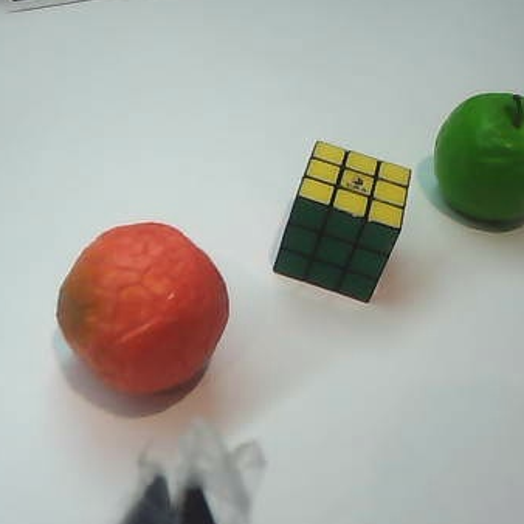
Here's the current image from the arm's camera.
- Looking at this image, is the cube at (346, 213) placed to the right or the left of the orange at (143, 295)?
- Right
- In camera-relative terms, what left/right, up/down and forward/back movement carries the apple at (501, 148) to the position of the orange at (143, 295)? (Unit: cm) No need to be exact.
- Left: 20 cm / down: 8 cm / back: 14 cm
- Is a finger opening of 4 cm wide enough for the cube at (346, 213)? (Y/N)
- N
